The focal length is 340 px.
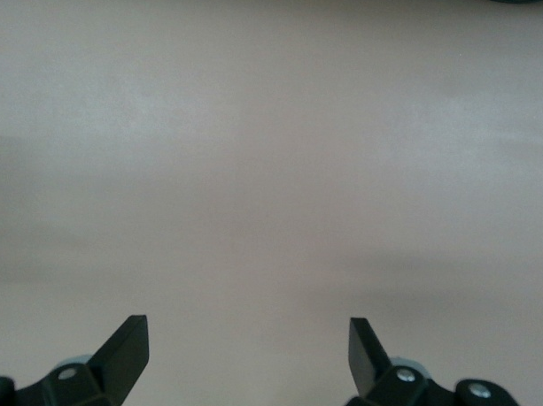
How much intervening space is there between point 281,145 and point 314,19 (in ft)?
0.713

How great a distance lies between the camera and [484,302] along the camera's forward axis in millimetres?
621

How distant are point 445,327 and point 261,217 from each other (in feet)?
1.298

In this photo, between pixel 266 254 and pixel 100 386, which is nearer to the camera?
pixel 100 386

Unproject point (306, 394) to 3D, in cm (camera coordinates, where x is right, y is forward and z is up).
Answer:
(6.4, 63.5, -35.7)

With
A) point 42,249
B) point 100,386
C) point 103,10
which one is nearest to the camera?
point 100,386

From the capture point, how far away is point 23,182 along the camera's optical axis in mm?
592

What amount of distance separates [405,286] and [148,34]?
62.5 cm

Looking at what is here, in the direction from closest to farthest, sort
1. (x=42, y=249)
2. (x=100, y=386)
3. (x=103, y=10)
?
(x=100, y=386) < (x=103, y=10) < (x=42, y=249)

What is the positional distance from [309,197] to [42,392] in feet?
1.704

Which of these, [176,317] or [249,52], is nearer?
[249,52]

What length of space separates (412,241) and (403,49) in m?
0.332

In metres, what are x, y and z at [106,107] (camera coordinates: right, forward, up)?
(-0.280, 0.581, 0.162)

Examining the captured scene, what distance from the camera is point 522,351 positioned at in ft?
2.071

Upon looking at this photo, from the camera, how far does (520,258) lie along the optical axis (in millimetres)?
614

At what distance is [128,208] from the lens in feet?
1.962

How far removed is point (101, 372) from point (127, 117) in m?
0.545

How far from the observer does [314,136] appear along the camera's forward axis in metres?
0.590

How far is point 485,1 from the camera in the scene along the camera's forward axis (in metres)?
0.570

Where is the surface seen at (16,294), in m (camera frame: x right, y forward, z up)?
(-0.455, 0.611, -0.164)

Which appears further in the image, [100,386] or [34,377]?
[34,377]

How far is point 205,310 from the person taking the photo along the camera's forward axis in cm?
61.7

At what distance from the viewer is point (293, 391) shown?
2.081 feet
